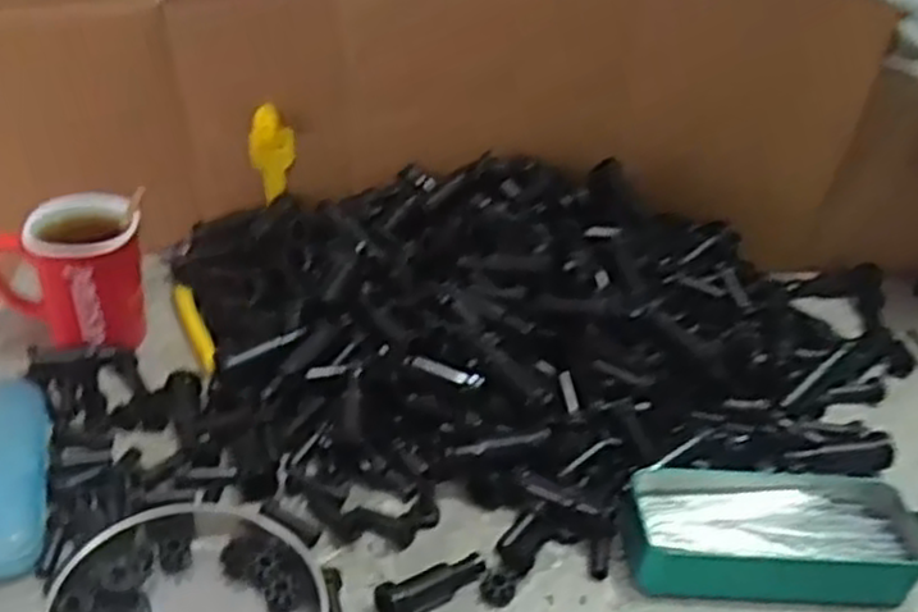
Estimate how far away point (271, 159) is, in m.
0.694
